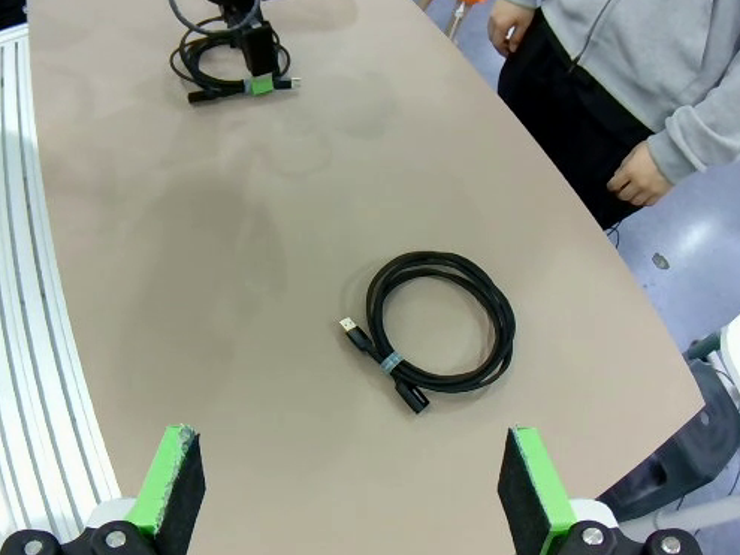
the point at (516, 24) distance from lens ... 91.7 centimeters
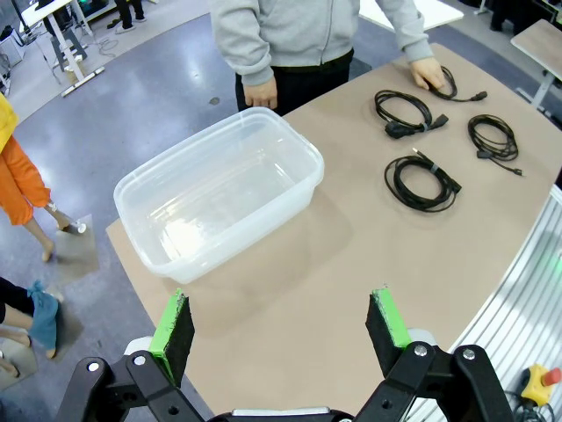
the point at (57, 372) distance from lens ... 123.1 centimeters
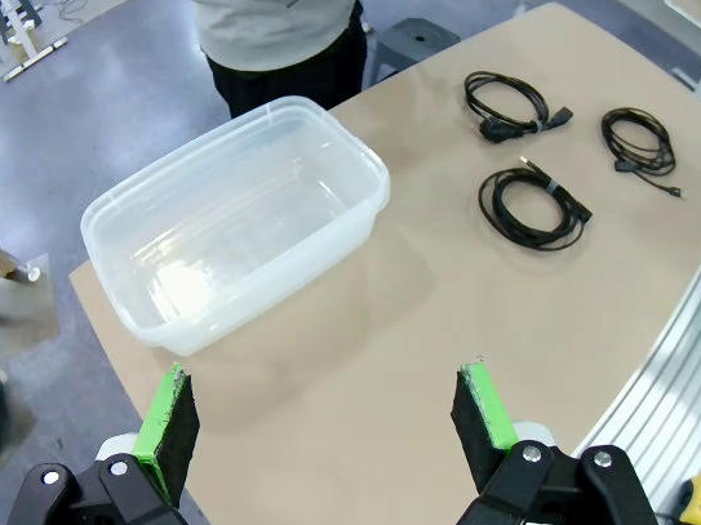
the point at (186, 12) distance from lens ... 251.3 centimeters
